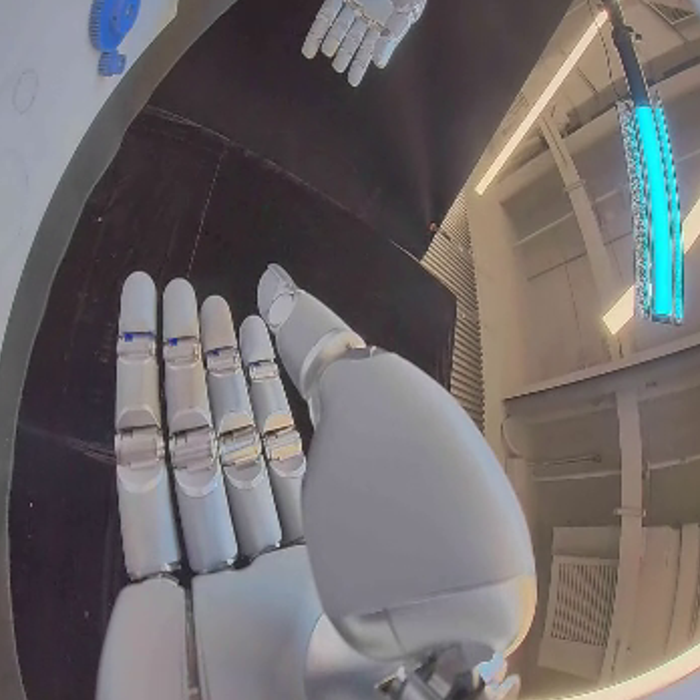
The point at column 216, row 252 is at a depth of 0.665 m.
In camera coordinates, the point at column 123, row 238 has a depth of 0.529 m.
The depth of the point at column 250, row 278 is 0.713 m.
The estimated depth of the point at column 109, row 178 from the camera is 0.507 m.
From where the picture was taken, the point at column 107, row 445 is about 0.461 m away.
